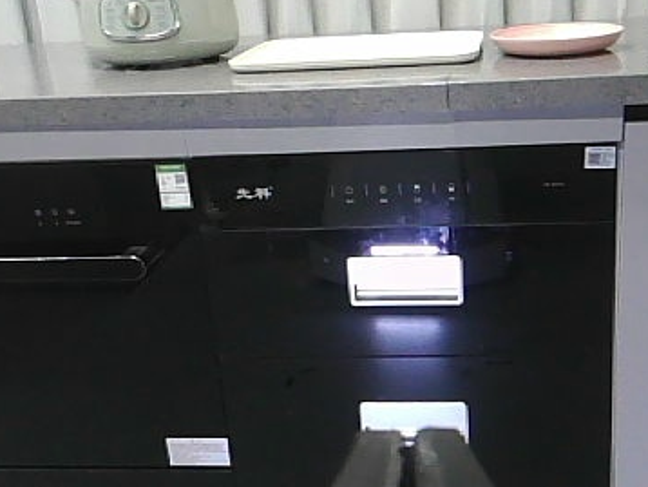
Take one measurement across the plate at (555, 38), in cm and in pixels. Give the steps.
Physical span ≈ 18.4 cm
Endpoints: (493, 38), (618, 38)
Span in pixels = 618 - 493 = 125 px
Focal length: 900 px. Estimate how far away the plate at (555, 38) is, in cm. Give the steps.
Distance = focal length × physical span / span in pixels = 900 × 18.4 / 125 = 132.5 cm
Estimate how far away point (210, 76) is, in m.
1.311
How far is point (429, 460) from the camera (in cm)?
10.5
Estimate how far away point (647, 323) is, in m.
1.272
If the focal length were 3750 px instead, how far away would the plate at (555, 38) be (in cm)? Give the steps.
Distance = focal length × physical span / span in pixels = 3750 × 18.4 / 125 = 552.0 cm
